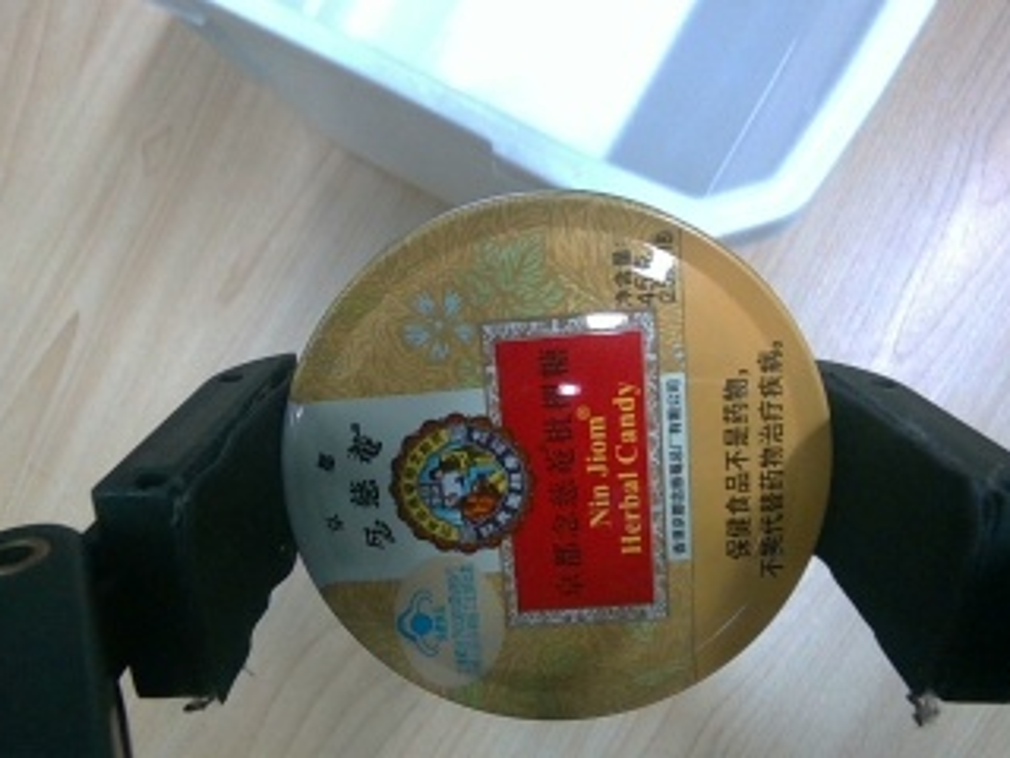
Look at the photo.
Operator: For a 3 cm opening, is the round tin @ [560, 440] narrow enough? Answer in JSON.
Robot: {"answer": false}
